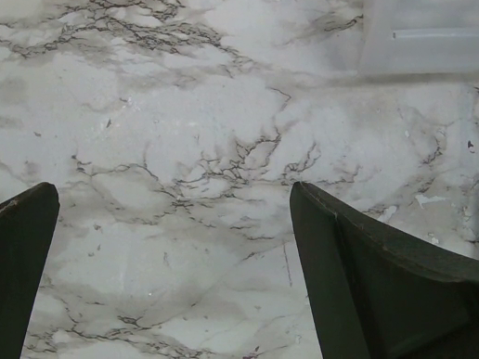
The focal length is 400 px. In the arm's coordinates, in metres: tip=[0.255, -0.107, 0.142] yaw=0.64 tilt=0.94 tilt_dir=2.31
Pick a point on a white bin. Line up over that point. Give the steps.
White bin: pixel (460, 18)
Where the gripper would land: (209, 179)
Error right in the picture ≈ 0.163 m
Error up in the picture ≈ 0.104 m
Picture right, in the arm's axes = (cos(yaw), sin(yaw)) = (cos(0.64), sin(0.64)) = (0.802, 0.597)
Picture up, in the arm's axes = (-sin(yaw), cos(yaw)) = (-0.597, 0.802)
Move = error right × picture right + error up × picture up = 0.163 × (0.802, 0.597) + 0.104 × (-0.597, 0.802) = (0.069, 0.181) m
Target = tip + move = (0.255, -0.107) + (0.069, 0.181) = (0.324, 0.074) m
Distance to move = √(0.069² + 0.181²) = 0.194 m
Lined up to begin with (within 0.02 m)? 0.194 ≥ 0.02, so no
